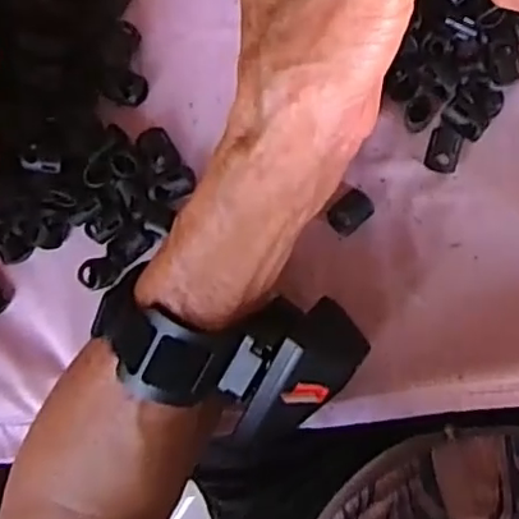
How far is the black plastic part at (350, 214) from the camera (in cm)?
31.8
